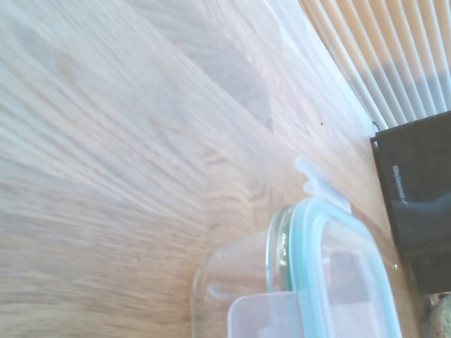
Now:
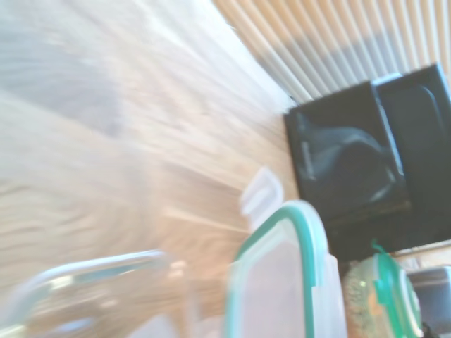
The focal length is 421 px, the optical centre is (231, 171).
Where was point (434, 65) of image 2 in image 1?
out of view
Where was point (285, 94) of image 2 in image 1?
[369, 118]
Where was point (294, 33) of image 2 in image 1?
[383, 59]
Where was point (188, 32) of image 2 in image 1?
[304, 47]
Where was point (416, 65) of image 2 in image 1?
out of view
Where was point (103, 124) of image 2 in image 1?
[263, 116]
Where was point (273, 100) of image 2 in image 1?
[362, 122]
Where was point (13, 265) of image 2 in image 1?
[223, 228]
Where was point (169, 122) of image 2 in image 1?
[301, 125]
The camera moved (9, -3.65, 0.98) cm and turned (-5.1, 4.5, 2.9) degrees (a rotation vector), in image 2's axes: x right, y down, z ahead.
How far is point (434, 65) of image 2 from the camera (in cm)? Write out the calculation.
Same point in image 1: out of view, so can't triangulate
Depth ≈ 77.1 cm
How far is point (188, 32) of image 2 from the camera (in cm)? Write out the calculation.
Same point in image 1: (304, 47)
Lens distortion: small
With the camera's turn undone = (304, 47) rotated by (5.1, -4.5, -2.9) degrees = (265, 4)
Shift in x = 265 - 188 = 77 px
Pixels from centre = 265 - 231 = 34 px
Depth = (focal length · move right - pixels from centre · move ahead) / shift = (421 · 9 - 34 · 0.98) / 77 = (3789 - 33.32) / 77 = 3755.68 / 77 = 48.8 cm
